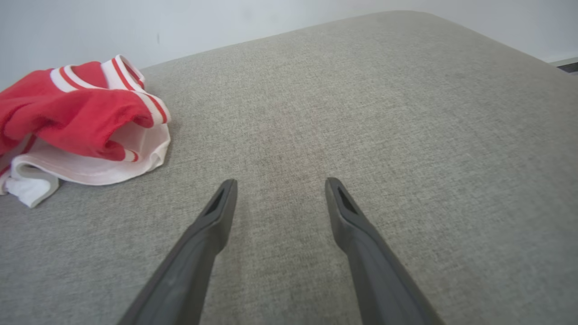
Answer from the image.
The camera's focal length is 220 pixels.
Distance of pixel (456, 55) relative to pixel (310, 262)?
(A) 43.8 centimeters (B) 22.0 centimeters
(B) 22.0 centimeters
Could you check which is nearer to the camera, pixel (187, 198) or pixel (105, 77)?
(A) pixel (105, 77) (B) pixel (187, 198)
(B) pixel (187, 198)
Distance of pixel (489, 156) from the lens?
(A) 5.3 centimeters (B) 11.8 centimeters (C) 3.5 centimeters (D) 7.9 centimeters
(B) 11.8 centimeters
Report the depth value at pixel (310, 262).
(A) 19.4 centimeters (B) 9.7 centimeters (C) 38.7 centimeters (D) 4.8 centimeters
(B) 9.7 centimeters
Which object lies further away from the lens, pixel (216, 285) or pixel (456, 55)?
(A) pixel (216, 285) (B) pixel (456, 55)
(B) pixel (456, 55)
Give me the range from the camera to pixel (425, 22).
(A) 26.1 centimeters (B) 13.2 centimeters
(A) 26.1 centimeters
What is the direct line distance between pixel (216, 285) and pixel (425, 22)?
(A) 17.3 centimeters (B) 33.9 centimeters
(B) 33.9 centimeters
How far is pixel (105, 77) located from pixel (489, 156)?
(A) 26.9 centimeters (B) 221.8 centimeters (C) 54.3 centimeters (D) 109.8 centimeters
(A) 26.9 centimeters
